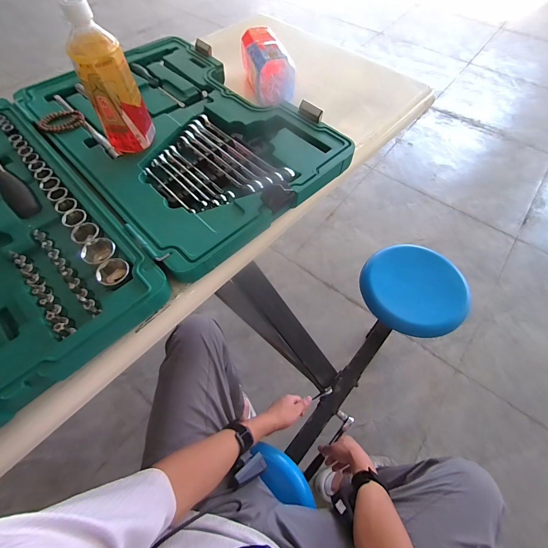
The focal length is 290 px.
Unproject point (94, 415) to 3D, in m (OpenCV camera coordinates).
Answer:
(-0.651, 0.515, 1.052)

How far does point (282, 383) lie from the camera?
1052 millimetres

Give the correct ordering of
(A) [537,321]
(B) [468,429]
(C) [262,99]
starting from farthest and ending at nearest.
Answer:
(A) [537,321] → (B) [468,429] → (C) [262,99]

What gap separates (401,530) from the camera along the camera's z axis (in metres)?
0.429

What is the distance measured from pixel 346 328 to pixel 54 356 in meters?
1.021

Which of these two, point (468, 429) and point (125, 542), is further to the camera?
point (468, 429)

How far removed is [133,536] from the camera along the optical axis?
0.301m

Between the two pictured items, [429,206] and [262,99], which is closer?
[262,99]

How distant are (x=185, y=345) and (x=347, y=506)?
421mm

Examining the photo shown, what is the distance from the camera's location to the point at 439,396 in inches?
41.25

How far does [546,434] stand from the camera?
1.015 m

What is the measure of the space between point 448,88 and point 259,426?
8.455 ft

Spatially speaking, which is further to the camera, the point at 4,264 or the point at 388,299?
the point at 388,299

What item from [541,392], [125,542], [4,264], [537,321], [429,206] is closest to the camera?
[125,542]

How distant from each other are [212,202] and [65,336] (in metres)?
0.257

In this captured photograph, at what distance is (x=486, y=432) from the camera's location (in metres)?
0.985

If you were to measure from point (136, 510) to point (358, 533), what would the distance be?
1.099 feet

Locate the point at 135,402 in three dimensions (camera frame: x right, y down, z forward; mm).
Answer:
(-492, 456, 1032)

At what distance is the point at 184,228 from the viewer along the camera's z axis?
0.409 meters

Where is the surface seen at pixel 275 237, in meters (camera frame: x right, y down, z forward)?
(0.002, -0.061, 0.478)

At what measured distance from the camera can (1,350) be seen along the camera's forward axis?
323mm

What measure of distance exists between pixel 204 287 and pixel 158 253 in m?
0.080

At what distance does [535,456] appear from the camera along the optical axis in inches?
38.27
